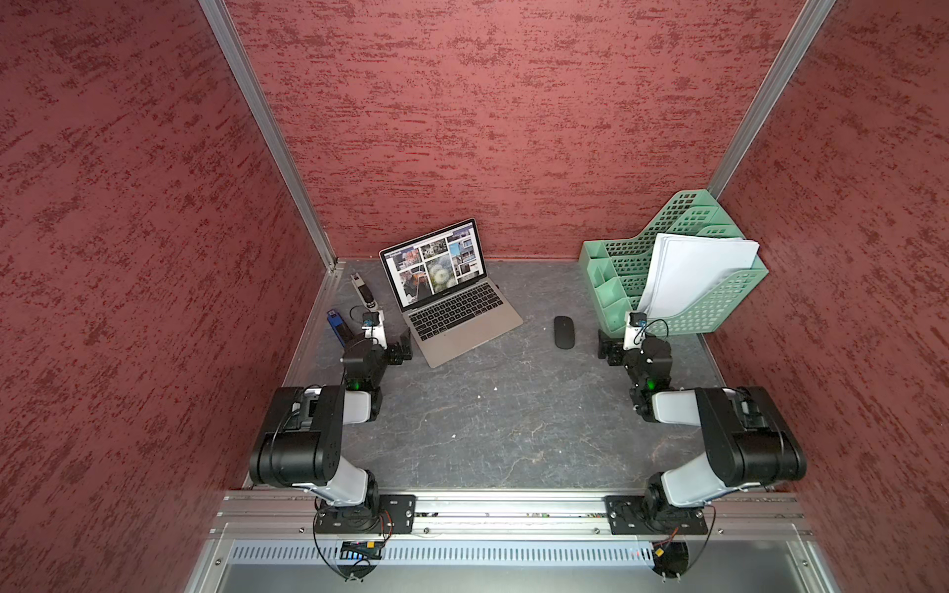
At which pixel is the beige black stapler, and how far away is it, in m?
(366, 298), 1.064 m
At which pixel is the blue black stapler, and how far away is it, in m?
(338, 326), 1.016 m
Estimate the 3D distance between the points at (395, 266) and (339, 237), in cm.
31.9
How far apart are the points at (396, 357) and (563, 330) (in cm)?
48.0
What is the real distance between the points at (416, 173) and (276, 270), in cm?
46.2
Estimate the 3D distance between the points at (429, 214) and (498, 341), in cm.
45.0
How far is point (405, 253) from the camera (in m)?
1.017
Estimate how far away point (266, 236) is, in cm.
91.0
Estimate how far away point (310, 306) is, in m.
1.163
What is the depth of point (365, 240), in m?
1.208
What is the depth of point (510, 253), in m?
1.255
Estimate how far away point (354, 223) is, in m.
1.147
